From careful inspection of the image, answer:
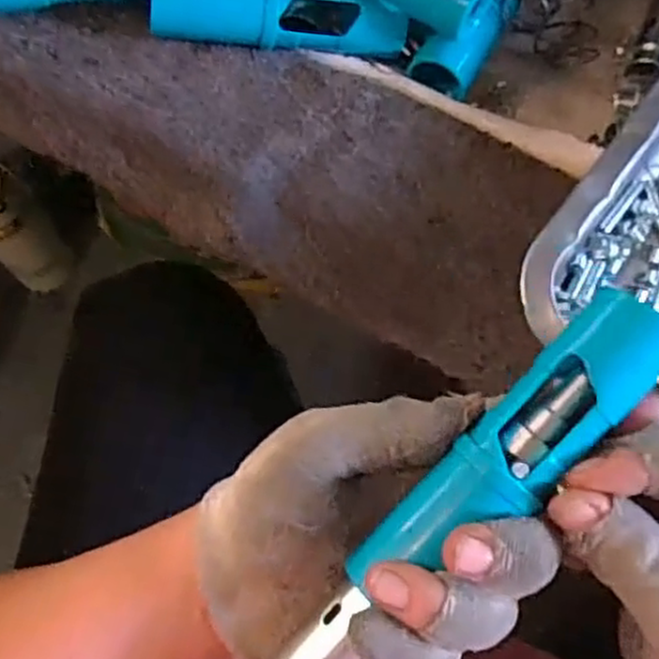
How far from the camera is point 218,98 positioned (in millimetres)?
336

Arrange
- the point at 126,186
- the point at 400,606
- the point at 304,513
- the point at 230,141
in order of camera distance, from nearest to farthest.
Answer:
the point at 400,606, the point at 304,513, the point at 230,141, the point at 126,186

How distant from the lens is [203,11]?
12.58 inches

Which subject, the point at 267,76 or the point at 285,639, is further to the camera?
the point at 267,76

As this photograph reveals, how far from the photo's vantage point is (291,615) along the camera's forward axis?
0.239m

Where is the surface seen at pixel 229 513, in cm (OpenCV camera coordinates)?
(-3.4, 6.1, 24.1)

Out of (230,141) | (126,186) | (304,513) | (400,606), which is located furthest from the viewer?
(126,186)

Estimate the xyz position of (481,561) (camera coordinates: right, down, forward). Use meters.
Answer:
(0.041, 0.064, 0.206)

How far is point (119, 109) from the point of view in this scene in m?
0.327

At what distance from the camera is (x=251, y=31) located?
0.326 meters

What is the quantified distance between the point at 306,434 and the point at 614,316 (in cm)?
10.0

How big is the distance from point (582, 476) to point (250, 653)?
0.121 metres

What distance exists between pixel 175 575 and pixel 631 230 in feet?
0.765

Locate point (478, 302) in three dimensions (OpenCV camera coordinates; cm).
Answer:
(6.5, -1.2, 33.1)

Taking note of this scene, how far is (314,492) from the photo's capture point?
0.230 metres

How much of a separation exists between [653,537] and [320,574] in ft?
0.324

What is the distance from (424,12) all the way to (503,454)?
21.1 centimetres

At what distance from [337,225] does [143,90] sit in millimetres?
111

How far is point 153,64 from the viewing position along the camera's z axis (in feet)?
1.111

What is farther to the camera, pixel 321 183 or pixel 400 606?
pixel 321 183

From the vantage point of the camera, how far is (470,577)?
207 mm

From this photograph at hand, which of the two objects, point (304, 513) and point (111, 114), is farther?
point (111, 114)

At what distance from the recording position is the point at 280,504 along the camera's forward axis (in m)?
0.230
